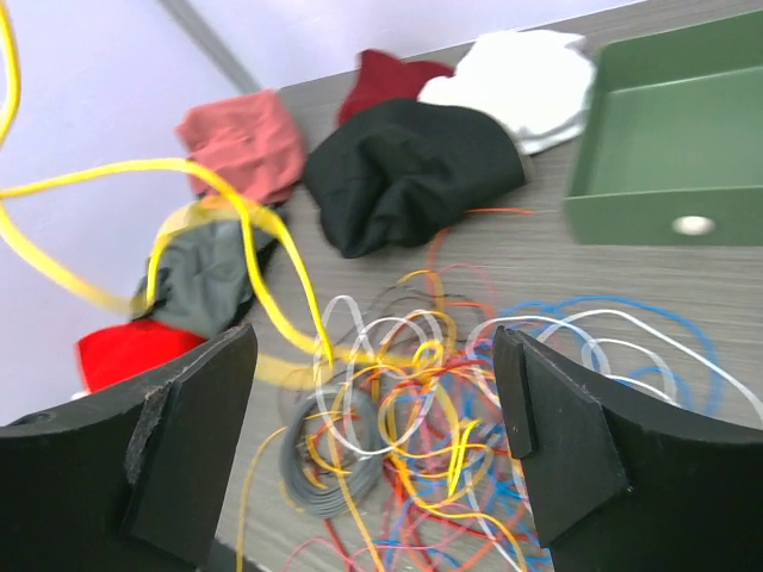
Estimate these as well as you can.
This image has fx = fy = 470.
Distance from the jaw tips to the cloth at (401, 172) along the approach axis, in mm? Around 339 mm
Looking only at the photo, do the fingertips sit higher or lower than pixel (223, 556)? Higher
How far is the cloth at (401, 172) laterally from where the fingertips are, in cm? Right by 2.1 cm
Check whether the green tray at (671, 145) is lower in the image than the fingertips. No
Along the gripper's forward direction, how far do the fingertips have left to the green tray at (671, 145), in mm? Around 292 mm
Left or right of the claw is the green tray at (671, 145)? Right
